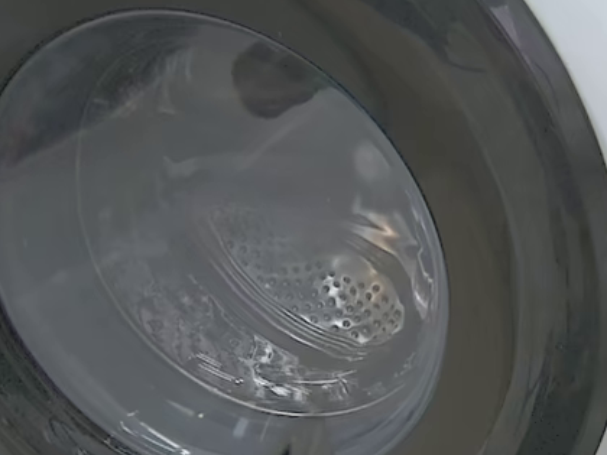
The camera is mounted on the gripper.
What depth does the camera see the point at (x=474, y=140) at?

Seen from the camera, the point at (x=474, y=140) lies at a depth of 30.4cm.

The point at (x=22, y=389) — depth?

Along the camera's viewing axis, the point at (x=22, y=389) is 48.7cm out.

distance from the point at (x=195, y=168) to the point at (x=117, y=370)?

The direct distance between the point at (x=195, y=168) and the point at (x=117, y=370) works out to 15.5cm.

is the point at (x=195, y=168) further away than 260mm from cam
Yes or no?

Yes.

